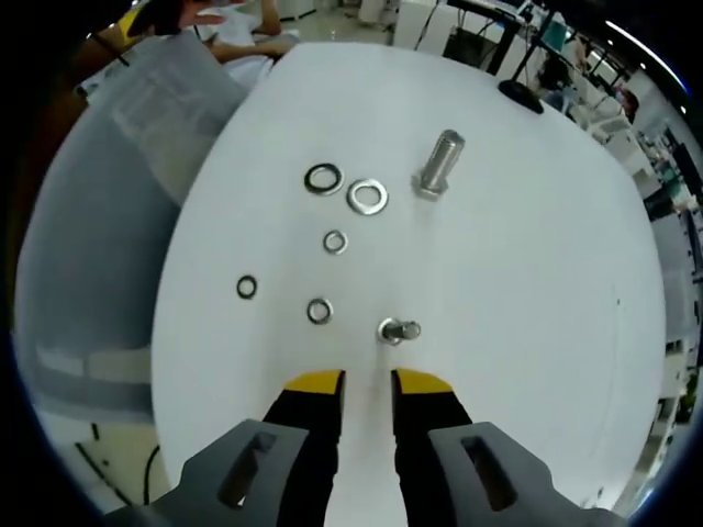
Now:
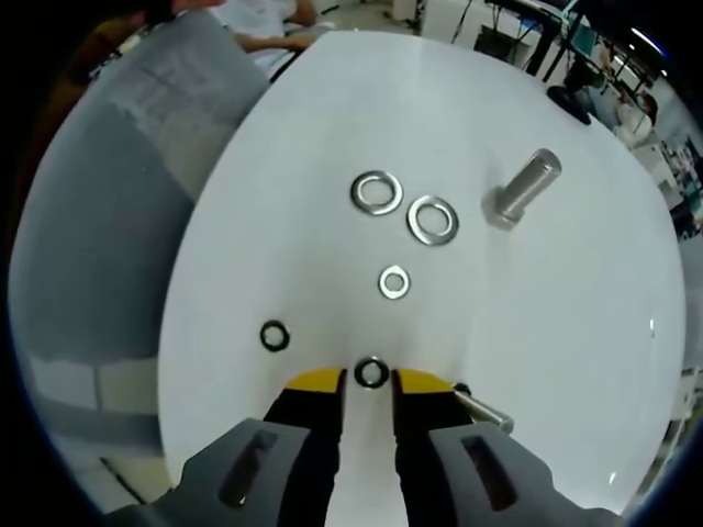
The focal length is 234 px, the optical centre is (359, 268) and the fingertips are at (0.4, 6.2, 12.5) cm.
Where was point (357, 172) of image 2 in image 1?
[310, 165]
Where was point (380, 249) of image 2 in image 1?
[326, 220]
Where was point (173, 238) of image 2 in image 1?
[160, 239]
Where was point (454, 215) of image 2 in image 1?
[385, 191]
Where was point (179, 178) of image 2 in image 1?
[164, 183]
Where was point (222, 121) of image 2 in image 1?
[205, 131]
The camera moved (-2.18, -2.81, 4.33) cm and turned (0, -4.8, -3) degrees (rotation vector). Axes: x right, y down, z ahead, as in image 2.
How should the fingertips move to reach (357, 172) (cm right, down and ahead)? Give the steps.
In image 1: (310, 165)
Lens distortion: too large to triangulate
Depth by eye ≈ 15.6 cm
Right of the camera ≈ -0.1 cm
Down from the camera ≈ -6.8 cm
From the fingertips = (right, down, depth) - fingertips = (-0.1, -6.8, 15.6) - (0.4, 6.2, 12.5) = (-0.5, -13.0, 3.1) cm
Between the fingers? no
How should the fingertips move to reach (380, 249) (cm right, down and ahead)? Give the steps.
In image 1: (326, 220)
Lens distortion: small
With the camera's turn undone = (326, 220) rotated by (0, 4.8, 3) degrees = (348, 219)
Shift in x = 348 - 380 = -32 px
Pixels from centre = 348 - 359 = -11 px
Depth = (focal length × move right - pixels from centre × move ahead) / shift = (234 × (-2.18) - (-11) × 4.33) / (-32) = (-510.12 - (-47.63)) / (-32) = -462.49 / (-32) = 14.5 cm
Right of the camera = (x - centre x) × depth / focal length = (380 - 359) × 14.5 / 234 = 1.3 cm
Down from the camera = (y - centre y) × depth / focal length = (249 - 268) × 14.5 / 234 = -1.2 cm
From the fingertips = (right, down, depth) - fingertips = (1.3, -1.2, 14.5) - (0.4, 6.2, 12.5) = (0.9, -7.4, 2.0) cm
Between the fingers? no
